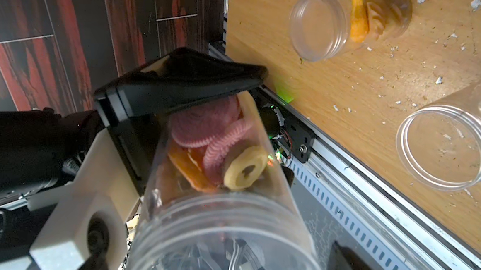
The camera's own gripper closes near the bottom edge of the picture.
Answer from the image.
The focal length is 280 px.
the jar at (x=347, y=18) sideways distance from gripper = Right: 5.1 inches.
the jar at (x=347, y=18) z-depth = 10.9 inches.
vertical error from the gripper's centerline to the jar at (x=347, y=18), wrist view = Up: 1.5 inches.
